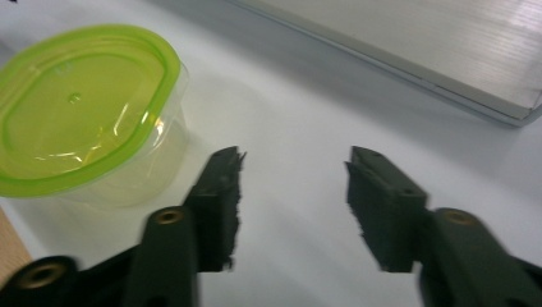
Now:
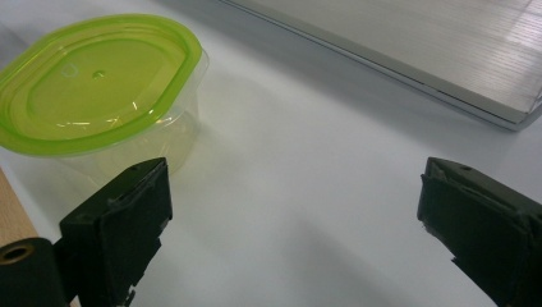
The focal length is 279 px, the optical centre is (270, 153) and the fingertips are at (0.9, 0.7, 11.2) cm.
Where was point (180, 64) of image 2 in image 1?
[160, 80]
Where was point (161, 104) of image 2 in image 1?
[144, 125]
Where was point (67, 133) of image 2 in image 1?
[52, 167]
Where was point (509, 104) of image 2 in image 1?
[512, 99]
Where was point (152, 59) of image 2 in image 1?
[130, 75]
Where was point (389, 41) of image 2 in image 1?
[384, 32]
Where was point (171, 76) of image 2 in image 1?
[152, 93]
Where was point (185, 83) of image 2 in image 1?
[166, 101]
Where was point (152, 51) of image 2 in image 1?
[129, 66]
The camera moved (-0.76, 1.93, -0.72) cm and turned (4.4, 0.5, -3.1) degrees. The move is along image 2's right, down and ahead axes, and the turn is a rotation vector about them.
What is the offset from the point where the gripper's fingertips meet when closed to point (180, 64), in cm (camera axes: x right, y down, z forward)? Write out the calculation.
Same point in image 1: (160, 80)
Lens distortion: small
Without the rotation = (160, 80) rotated by (-4.4, -0.5, 3.1) degrees = (163, 96)
Parallax in y = 96 − 64 = 32 px
Pixels from centre = 96 − 153 = -57 px
Depth = (focal length × move down − pixels from centre × move ahead) ÷ parallax = (279 × 1.93 − (-57) × (-0.72)) ÷ 32 = (538.47 − 41.04) ÷ 32 = 497.43 ÷ 32 = 15.5 cm
Right of the camera = (x − centre x) × depth ÷ focal length = (180 − 270) × 15.5 ÷ 279 = -5.0 cm
Down from the camera = (y − centre y) × depth ÷ focal length = (64 − 153) × 15.5 ÷ 279 = -4.9 cm
Offset = (right, down, depth) − fingertips = (-5.0, -4.9, 15.5) − (0.9, 0.7, 11.2) = (-5.9, -5.6, 4.3) cm
Would closing now pinch that exact spot? no
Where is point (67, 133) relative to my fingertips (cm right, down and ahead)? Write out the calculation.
Same point in image 1: (52, 167)
Lens distortion: small
Without the rotation = (52, 167) rotated by (-4.4, -0.5, 3.1) degrees = (46, 177)
Parallax in y = 177 − 133 = 44 px
Pixels from centre = 177 − 153 = 24 px
Depth = (focal length × move down − pixels from centre × move ahead) ÷ parallax = (279 × 1.93 − 24 × (-0.72)) ÷ 44 = (538.47 − (-17.28)) ÷ 44 = 555.75 ÷ 44 = 12.6 cm
Right of the camera = (x − centre x) × depth ÷ focal length = (67 − 270) × 12.6 ÷ 279 = -9.2 cm
Down from the camera = (y − centre y) × depth ÷ focal length = (133 − 153) × 12.6 ÷ 279 = -0.9 cm
Offset = (right, down, depth) − fingertips = (-9.2, -0.9, 12.6) − (0.9, 0.7, 11.2) = (-10.1, -1.6, 1.4) cm
Would closing now pinch that exact spot? no
